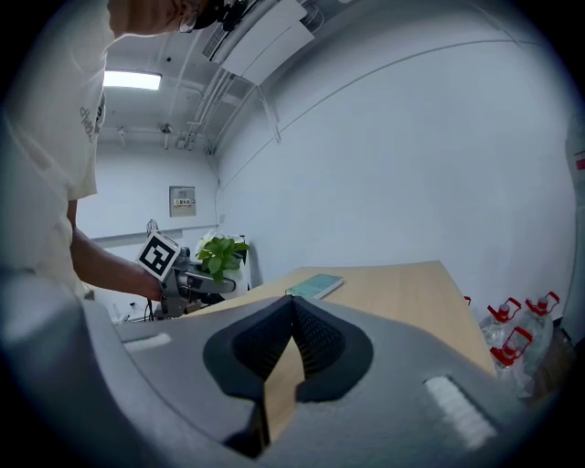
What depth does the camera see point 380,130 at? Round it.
Close to 0.7 metres.
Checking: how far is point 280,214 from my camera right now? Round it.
Around 1.4 metres.
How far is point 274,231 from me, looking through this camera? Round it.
About 1.4 metres.
